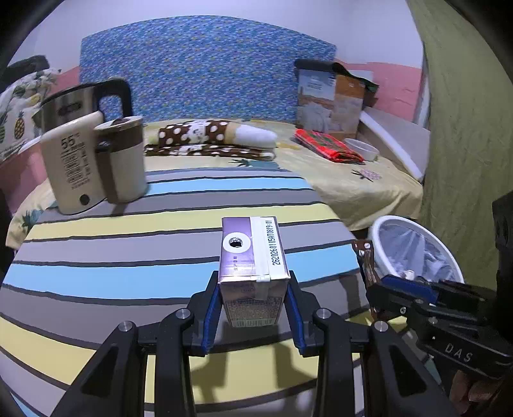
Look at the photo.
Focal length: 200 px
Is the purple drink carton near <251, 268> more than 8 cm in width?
no
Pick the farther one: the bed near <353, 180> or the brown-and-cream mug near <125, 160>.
the bed
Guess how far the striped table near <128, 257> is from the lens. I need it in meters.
0.200 m
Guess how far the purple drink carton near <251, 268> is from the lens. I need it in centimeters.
9.7 cm
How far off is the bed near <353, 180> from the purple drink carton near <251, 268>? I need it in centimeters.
71.4 cm
